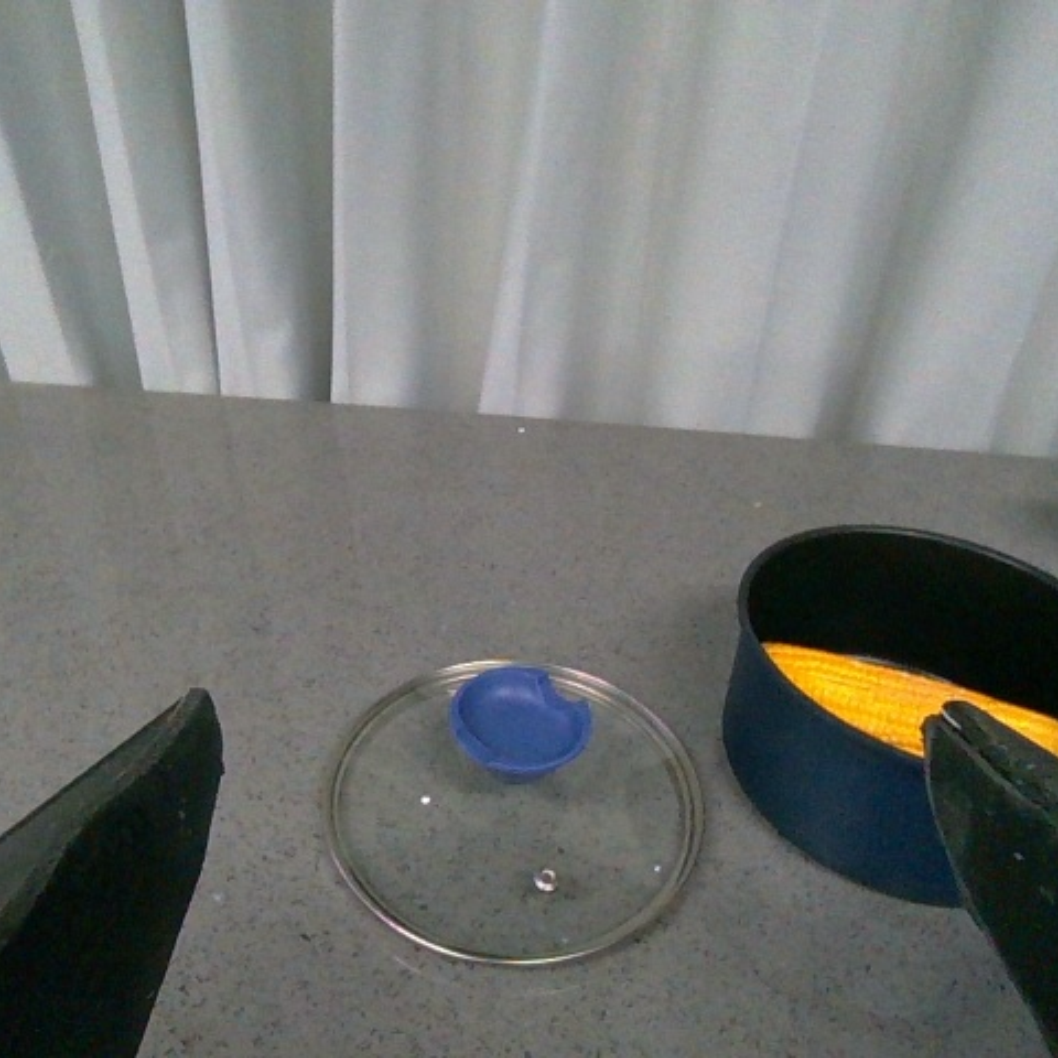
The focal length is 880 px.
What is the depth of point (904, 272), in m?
0.665
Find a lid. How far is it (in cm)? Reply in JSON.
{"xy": [488, 865], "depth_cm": 37.0}
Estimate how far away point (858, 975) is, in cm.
33.2
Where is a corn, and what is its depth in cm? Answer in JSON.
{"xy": [884, 699], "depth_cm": 40.6}
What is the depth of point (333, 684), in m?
0.466
